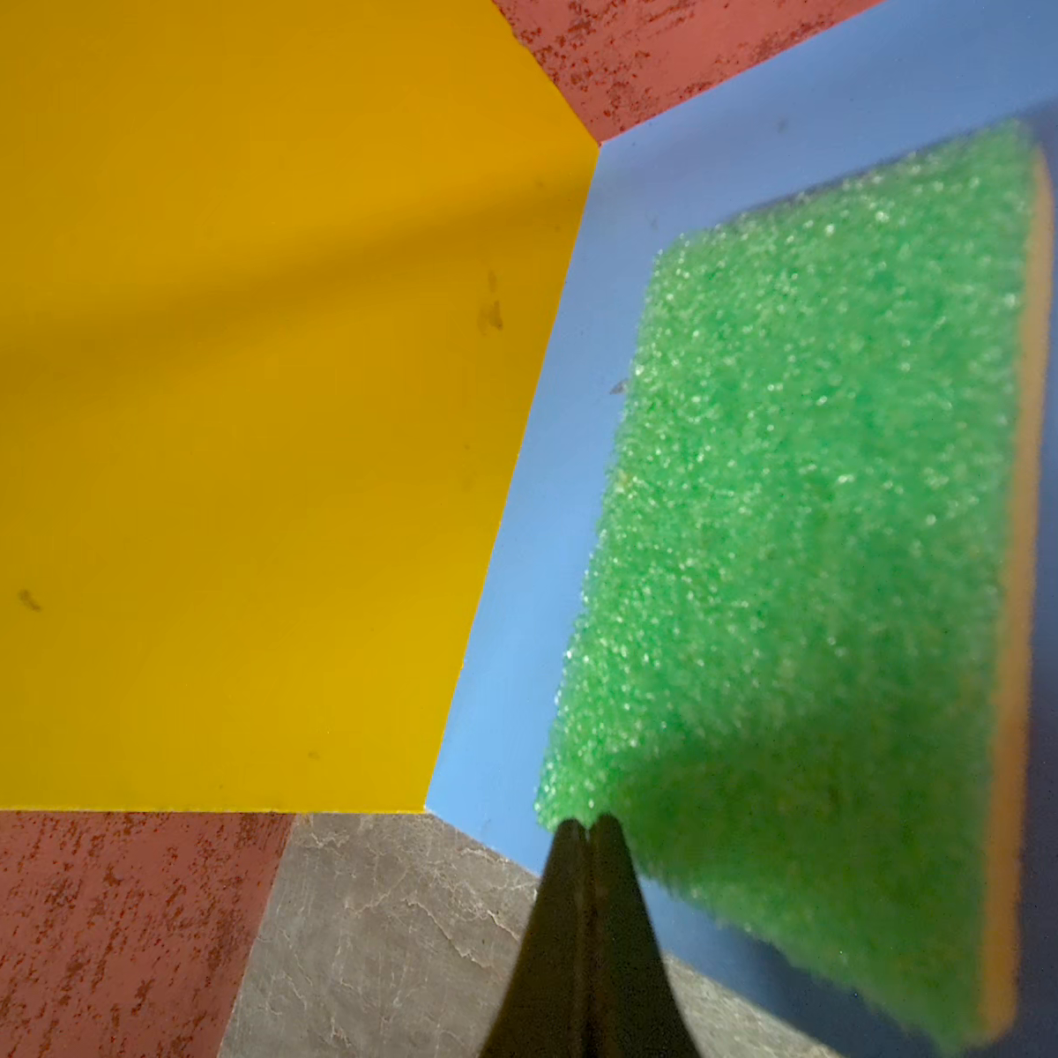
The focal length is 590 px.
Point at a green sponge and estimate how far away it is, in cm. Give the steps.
Position in the image: (806, 566)
Edges: (774, 947), (810, 190)
Span in the image = sqrt((810 - 774)**2 + (947 - 190)**2) = 758 px
Physical span ~ 12.0 cm
Depth = focal length * physical span / span in the image = 590 * 12.0 / 758 = 9.3 cm
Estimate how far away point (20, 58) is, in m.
0.094
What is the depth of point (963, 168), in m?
0.096
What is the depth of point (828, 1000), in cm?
8.7
